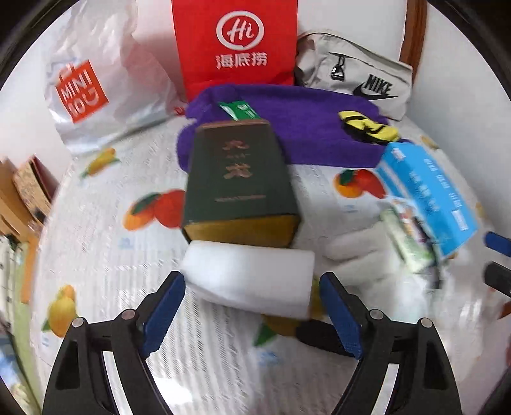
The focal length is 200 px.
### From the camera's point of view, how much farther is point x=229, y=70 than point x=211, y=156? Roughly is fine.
~14 centimetres

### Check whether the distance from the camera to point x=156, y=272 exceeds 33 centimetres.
no

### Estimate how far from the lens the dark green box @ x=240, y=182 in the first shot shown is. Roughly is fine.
~13 centimetres

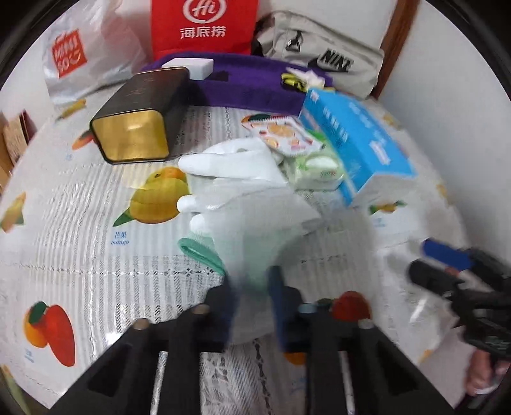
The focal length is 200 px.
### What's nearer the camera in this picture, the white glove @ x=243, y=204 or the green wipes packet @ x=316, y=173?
the white glove

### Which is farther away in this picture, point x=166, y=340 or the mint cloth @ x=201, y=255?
the mint cloth @ x=201, y=255

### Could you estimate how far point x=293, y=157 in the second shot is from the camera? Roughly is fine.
~17 centimetres

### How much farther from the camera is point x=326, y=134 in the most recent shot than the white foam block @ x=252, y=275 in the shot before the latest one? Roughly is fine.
9 centimetres

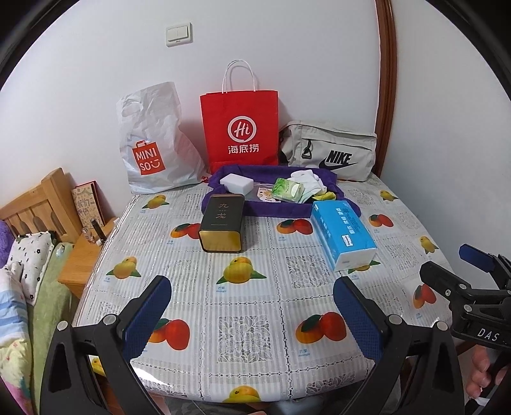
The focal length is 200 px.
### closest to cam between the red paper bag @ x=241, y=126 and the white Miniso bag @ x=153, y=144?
the white Miniso bag

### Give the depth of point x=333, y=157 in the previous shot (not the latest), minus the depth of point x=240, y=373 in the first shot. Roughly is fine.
7 centimetres

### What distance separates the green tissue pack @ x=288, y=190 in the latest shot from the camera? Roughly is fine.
~48 centimetres

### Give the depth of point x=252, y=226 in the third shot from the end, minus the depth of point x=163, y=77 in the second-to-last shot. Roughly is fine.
-3 centimetres

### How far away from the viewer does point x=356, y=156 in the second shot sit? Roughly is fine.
~16 centimetres

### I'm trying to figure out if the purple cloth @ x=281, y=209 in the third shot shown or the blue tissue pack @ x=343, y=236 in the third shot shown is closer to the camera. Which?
the blue tissue pack

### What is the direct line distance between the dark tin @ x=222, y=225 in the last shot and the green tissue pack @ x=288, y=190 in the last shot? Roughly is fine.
~21 centimetres

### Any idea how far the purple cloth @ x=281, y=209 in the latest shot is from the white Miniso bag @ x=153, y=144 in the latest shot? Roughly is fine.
~37 centimetres

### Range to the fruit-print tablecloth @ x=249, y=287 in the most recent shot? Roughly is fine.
~32 centimetres

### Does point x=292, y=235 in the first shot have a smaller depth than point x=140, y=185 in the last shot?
yes

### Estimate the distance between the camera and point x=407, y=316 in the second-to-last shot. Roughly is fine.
~13 centimetres

